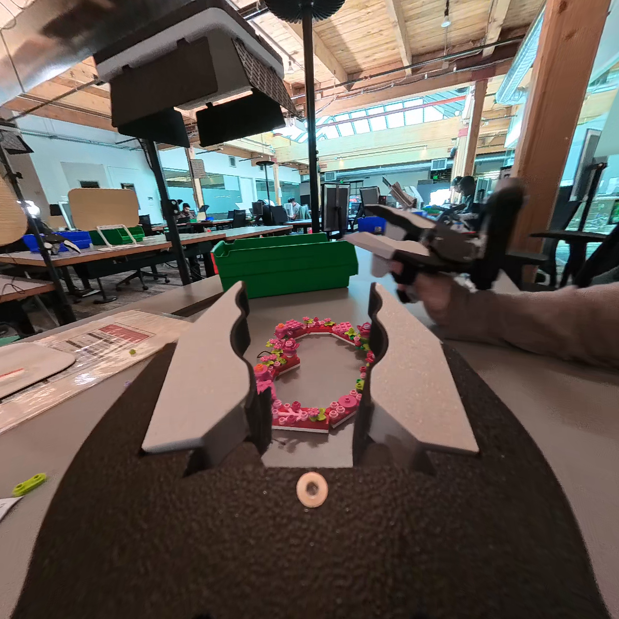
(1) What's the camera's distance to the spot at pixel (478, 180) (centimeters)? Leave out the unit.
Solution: 369.4
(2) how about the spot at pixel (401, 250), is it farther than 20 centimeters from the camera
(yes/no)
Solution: yes
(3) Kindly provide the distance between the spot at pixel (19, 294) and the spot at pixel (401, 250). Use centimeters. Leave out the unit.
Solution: 159.0
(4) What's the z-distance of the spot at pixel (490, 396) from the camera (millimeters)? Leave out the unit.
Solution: 73
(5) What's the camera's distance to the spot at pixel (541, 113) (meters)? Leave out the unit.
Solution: 1.167
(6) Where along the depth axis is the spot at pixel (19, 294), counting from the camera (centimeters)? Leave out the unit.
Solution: 112.5
